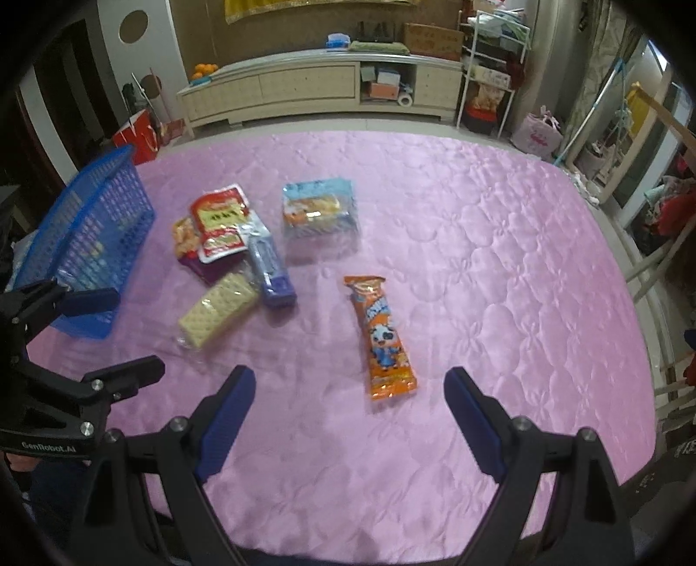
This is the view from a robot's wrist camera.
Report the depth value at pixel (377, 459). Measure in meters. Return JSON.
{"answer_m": 0.174}
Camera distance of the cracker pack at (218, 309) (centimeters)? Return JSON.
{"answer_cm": 22.3}
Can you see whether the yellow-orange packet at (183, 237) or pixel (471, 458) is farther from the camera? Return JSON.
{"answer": "yellow-orange packet at (183, 237)"}
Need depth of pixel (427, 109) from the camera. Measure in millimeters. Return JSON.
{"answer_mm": 1222}
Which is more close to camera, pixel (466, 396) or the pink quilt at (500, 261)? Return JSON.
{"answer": "pixel (466, 396)"}
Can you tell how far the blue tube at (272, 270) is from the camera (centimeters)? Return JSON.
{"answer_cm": 23.4}
